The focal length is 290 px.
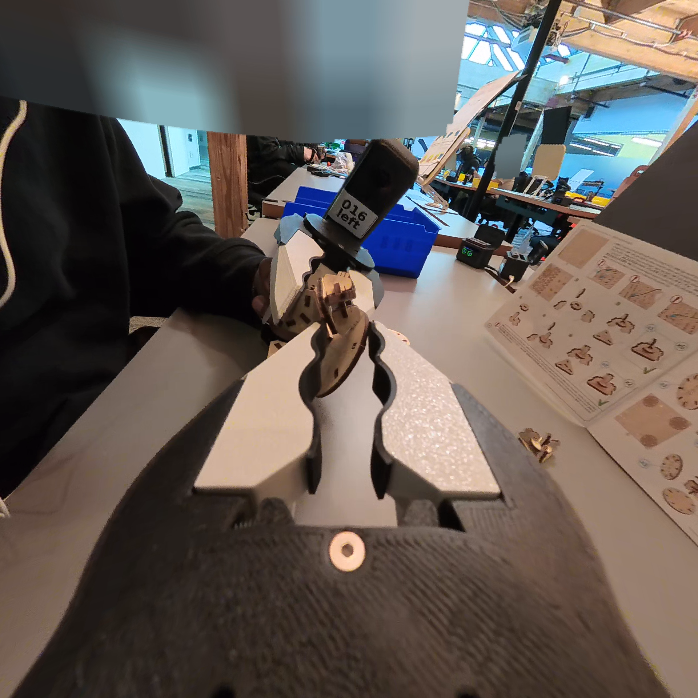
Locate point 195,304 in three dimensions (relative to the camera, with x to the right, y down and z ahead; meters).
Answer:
(-0.190, -0.055, 0.364)

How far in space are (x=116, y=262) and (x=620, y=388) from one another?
1.673 feet

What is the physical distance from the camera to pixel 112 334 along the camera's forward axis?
0.967 ft

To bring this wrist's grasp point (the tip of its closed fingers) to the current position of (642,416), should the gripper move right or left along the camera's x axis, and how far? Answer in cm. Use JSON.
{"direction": "right", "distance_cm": 26.9}

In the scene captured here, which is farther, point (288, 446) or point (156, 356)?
point (156, 356)

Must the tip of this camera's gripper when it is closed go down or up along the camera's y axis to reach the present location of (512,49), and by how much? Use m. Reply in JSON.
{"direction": "up", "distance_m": 4.623}

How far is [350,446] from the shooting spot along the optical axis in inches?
9.43

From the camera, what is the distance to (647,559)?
8.01 inches

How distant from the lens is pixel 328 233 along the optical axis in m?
0.24

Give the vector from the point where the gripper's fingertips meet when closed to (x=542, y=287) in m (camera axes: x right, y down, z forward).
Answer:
(0.247, -0.064, 0.220)

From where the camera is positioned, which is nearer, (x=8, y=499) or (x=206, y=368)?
(x=8, y=499)

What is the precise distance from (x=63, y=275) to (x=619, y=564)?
1.544 ft

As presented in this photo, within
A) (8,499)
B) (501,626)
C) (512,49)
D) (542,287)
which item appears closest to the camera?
(501,626)

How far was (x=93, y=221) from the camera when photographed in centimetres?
26.3

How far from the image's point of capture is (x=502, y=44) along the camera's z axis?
474.7 cm

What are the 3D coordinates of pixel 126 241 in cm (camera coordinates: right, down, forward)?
(-25.7, -12.4, 33.8)

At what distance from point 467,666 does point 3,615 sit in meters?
0.21

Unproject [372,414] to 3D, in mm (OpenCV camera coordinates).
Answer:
(22, 61, 273)

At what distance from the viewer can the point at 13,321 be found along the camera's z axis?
0.650 ft

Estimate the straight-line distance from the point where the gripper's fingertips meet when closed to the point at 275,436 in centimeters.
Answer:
8.8

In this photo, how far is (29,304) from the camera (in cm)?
20.8

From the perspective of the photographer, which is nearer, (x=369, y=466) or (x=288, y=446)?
(x=288, y=446)

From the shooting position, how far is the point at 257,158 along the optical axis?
1.95 metres

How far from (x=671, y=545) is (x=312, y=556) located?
12.38 inches

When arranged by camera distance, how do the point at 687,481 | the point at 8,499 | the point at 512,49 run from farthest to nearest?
the point at 512,49 → the point at 687,481 → the point at 8,499

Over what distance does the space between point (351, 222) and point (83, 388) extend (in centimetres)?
26.9

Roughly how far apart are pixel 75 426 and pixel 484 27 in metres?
7.26
